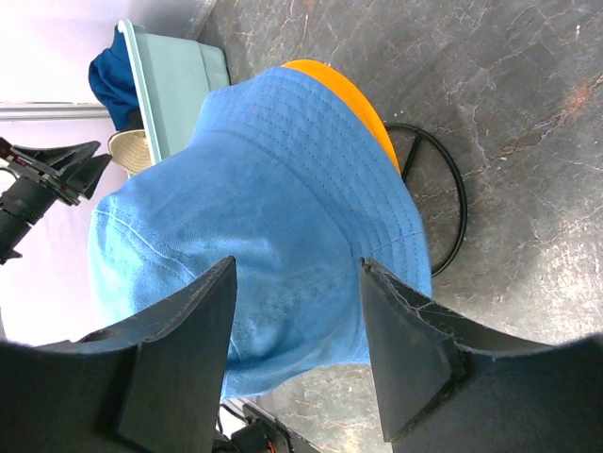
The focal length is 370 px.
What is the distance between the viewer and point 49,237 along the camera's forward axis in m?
0.815

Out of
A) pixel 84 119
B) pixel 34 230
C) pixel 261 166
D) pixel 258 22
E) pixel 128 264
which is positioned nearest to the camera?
pixel 128 264

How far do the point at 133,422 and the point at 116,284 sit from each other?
5.74 inches

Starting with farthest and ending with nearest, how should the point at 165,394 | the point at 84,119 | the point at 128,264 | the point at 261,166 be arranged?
the point at 84,119 → the point at 261,166 → the point at 128,264 → the point at 165,394

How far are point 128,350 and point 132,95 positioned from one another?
1.932ft

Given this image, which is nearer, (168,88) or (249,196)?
(249,196)

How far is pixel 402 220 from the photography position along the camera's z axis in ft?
0.723

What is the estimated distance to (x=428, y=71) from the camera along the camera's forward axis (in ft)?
0.935

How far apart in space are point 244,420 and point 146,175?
732mm

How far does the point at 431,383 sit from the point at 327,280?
13.5 centimetres

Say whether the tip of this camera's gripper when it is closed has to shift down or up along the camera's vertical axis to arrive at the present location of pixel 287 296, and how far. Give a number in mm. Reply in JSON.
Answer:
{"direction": "down", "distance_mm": 20}

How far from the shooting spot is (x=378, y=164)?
0.704ft

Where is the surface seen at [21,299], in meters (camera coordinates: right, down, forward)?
(-0.601, 0.154, 0.781)

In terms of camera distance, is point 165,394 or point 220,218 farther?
point 220,218

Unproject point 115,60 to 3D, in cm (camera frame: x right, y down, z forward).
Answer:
(-28.1, -25.2, 55.1)

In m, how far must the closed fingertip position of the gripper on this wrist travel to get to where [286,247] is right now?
0.041

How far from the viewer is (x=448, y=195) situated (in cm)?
29.1

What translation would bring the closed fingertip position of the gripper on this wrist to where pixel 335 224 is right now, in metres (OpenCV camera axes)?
(0.021, -0.019, 0.057)

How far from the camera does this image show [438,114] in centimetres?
28.5

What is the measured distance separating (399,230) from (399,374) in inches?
5.48

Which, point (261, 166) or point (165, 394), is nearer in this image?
point (165, 394)

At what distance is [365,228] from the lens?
21.6cm

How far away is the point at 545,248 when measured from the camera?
238 millimetres

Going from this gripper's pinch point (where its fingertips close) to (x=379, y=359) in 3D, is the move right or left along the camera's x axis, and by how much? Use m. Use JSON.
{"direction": "right", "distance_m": 0.026}

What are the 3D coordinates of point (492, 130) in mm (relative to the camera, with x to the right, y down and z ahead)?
(132, -67, 252)

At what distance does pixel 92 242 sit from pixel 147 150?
16.66 inches

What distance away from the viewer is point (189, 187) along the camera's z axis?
198 millimetres
